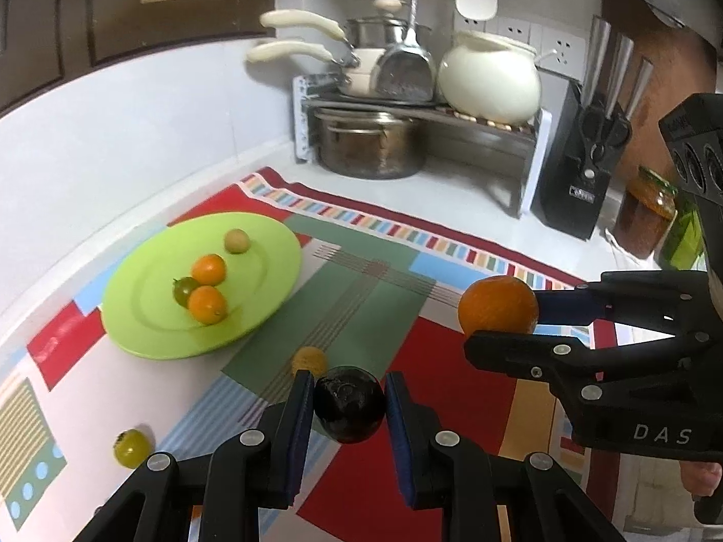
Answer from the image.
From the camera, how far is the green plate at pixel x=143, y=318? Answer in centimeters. 25.5 centimeters
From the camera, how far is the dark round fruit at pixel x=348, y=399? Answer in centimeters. 10.9 centimeters
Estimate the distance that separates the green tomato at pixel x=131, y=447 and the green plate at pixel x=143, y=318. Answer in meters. 0.139 meters
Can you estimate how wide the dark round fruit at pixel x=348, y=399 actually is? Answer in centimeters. 2.6 centimeters
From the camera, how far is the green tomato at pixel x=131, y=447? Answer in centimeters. 15.4 centimeters
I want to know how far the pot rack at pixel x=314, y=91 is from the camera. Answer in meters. 0.456 meters
